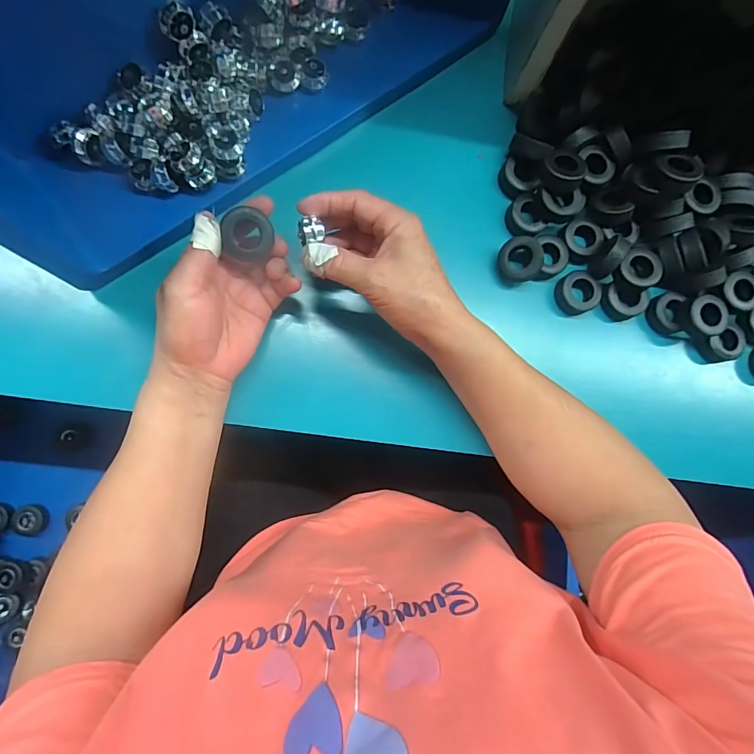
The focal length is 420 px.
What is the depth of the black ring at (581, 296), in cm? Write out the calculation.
Edges: (554, 293), (602, 293)
Physical size ≈ 4.3 cm
Size in pixels = 602 - 554 = 48 px
Distance from the camera = focal length · physical size / size in pixels = 420 · 4.3 / 48 = 37.6 cm
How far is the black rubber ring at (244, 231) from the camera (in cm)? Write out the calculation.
Edges: (247, 205), (247, 263)
Physical size ≈ 4.2 cm
Size in pixels = 263 - 205 = 58 px
Distance from the camera = focal length · physical size / size in pixels = 420 · 4.2 / 58 = 30.4 cm
